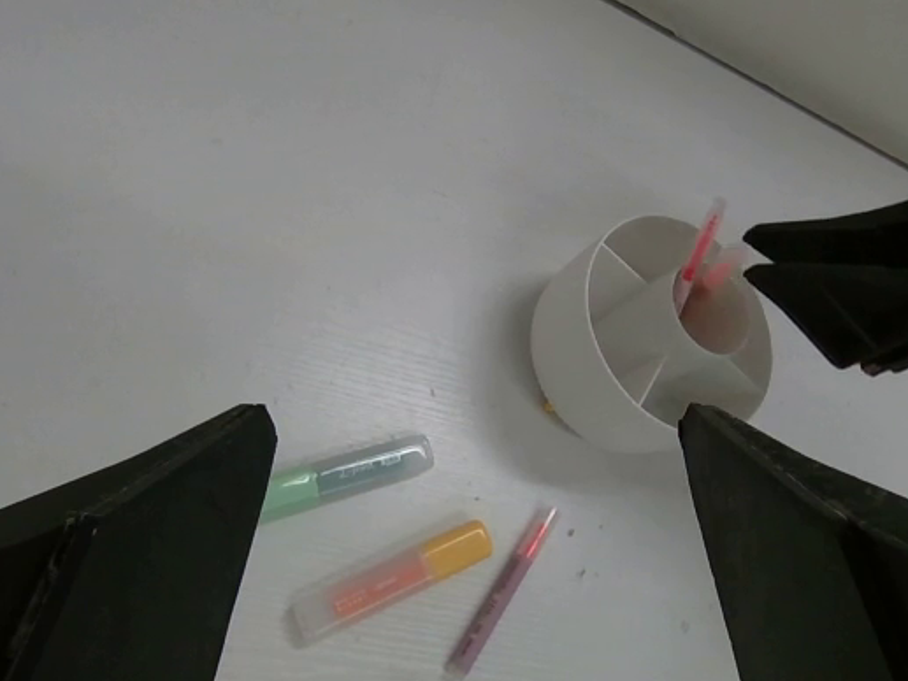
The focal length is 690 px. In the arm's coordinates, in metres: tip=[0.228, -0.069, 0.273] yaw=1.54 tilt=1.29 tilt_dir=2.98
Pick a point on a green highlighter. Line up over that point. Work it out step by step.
Green highlighter: at (297, 490)
Going straight down, the gripper lands at: (284, 535)
Error right in the image ≈ 0.002 m
Error up in the image ≈ 0.022 m
Image right, in the arm's axes = (cos(yaw), sin(yaw)) = (cos(1.54), sin(1.54)) = (0.031, 1.000)
Image up, in the arm's axes = (-sin(yaw), cos(yaw)) = (-1.000, 0.031)
Move = error right · image right + error up · image up = 0.002 · (0.031, 1.000) + 0.022 · (-1.000, 0.031) = (-0.022, 0.003) m
Target = tip + move = (0.228, -0.069) + (-0.022, 0.003) = (0.206, -0.066) m
Distance to move = √((-0.022)² + 0.003²) = 0.022 m
Lined up to begin with (within 0.02 m)? 0.022 ≥ 0.02, so no
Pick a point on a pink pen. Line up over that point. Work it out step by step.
Pink pen: at (517, 569)
Going straight down, the gripper lands at: (284, 535)
Error right in the image ≈ 0.141 m
Error up in the image ≈ -0.015 m
Image right, in the arm's axes = (cos(yaw), sin(yaw)) = (cos(1.54), sin(1.54)) = (0.031, 1.000)
Image up, in the arm's axes = (-sin(yaw), cos(yaw)) = (-1.000, 0.031)
Move = error right · image right + error up · image up = 0.141 · (0.031, 1.000) + (-0.015) · (-1.000, 0.031) = (0.019, 0.141) m
Target = tip + move = (0.228, -0.069) + (0.019, 0.141) = (0.247, 0.072) m
Distance to move = √(0.019² + 0.141²) = 0.142 m
Lined up to begin with (within 0.02 m)? 0.142 ≥ 0.02, so no
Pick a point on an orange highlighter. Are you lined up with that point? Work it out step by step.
Orange highlighter: at (336, 604)
Going straight down, the gripper lands at: (284, 535)
Error right in the image ≈ 0.029 m
Error up in the image ≈ -0.036 m
Image right, in the arm's axes = (cos(yaw), sin(yaw)) = (cos(1.54), sin(1.54)) = (0.031, 1.000)
Image up, in the arm's axes = (-sin(yaw), cos(yaw)) = (-1.000, 0.031)
Move = error right · image right + error up · image up = 0.029 · (0.031, 1.000) + (-0.036) · (-1.000, 0.031) = (0.037, 0.028) m
Target = tip + move = (0.228, -0.069) + (0.037, 0.028) = (0.265, -0.041) m
Distance to move = √(0.037² + 0.028²) = 0.046 m
Lined up (within 0.02 m)? 0.046 ≥ 0.02, so no
